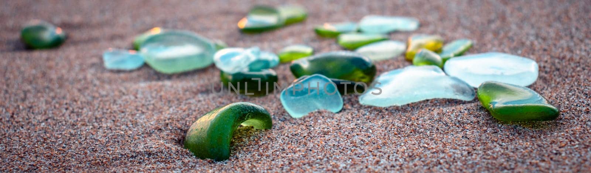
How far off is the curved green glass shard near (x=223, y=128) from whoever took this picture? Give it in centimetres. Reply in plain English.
Along the camera's viewing axis, the curved green glass shard near (x=223, y=128) is 16.8 centimetres out.
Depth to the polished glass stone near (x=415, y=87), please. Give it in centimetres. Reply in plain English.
In this image, the depth of the polished glass stone near (x=415, y=87) is roughly 19.1 centimetres.
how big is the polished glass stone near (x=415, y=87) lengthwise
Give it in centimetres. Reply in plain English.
Measured along its longest side, the polished glass stone near (x=415, y=87) is about 3.6 centimetres.
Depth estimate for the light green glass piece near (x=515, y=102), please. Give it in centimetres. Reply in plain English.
Relative to the camera, the light green glass piece near (x=515, y=102) sits at a depth of 16.9 centimetres.
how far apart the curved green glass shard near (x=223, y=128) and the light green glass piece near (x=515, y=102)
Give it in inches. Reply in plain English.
The curved green glass shard near (x=223, y=128) and the light green glass piece near (x=515, y=102) are 3.3 inches apart.
